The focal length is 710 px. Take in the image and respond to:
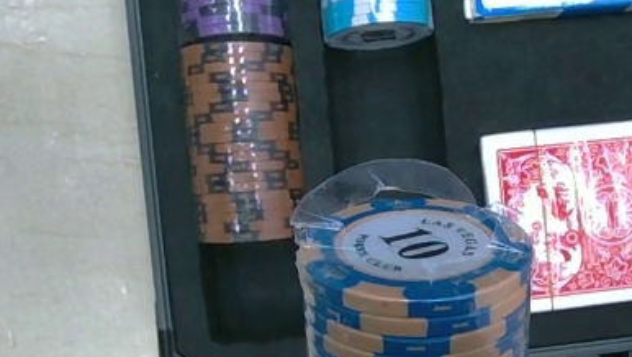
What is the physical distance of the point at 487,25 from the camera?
0.834 ft

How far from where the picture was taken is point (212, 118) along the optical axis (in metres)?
0.249

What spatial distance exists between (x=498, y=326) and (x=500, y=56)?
16.5 centimetres

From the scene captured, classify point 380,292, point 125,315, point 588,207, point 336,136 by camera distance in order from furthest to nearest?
point 125,315 → point 336,136 → point 588,207 → point 380,292

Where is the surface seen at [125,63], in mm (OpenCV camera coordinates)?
(-79, -49, 322)

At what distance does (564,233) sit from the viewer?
0.246 m

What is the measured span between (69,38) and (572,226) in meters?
0.223

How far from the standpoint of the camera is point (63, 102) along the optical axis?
0.323 metres

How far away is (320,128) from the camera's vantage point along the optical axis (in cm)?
26.0

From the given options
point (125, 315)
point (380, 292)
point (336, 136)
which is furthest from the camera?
point (125, 315)

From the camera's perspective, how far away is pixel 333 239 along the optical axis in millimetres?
120

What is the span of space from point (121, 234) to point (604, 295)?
0.202m

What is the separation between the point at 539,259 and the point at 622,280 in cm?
3.2

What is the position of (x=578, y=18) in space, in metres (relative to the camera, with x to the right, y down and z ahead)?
(0.096, -0.059, 0.251)

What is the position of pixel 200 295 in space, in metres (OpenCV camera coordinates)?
(-0.040, 0.042, 0.265)

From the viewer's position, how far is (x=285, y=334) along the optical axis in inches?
10.50

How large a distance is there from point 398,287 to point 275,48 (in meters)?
0.162

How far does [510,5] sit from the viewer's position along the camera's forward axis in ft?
0.804

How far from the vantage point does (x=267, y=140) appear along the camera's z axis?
0.249 m

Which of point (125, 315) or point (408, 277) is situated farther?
point (125, 315)

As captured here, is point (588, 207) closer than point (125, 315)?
Yes
